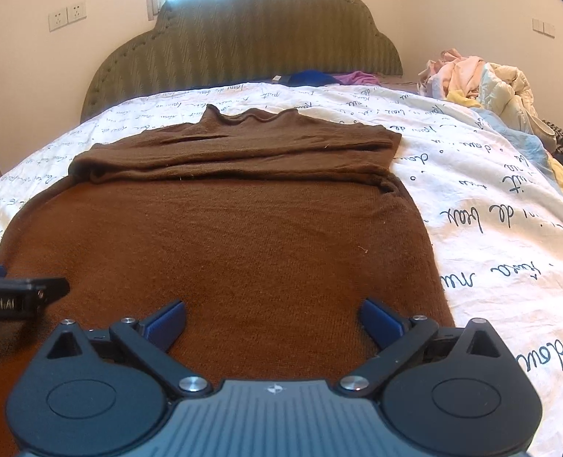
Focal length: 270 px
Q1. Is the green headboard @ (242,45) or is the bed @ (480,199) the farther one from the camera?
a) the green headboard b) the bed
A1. a) the green headboard

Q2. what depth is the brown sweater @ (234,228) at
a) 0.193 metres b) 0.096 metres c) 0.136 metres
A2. a) 0.193 metres

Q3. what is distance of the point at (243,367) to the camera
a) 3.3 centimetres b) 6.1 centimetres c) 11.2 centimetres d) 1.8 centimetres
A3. c) 11.2 centimetres

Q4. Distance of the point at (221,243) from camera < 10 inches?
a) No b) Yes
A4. b) Yes

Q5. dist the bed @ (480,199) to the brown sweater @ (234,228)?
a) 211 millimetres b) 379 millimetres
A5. a) 211 millimetres

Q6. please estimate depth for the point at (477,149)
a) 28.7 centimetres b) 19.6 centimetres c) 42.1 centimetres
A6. a) 28.7 centimetres

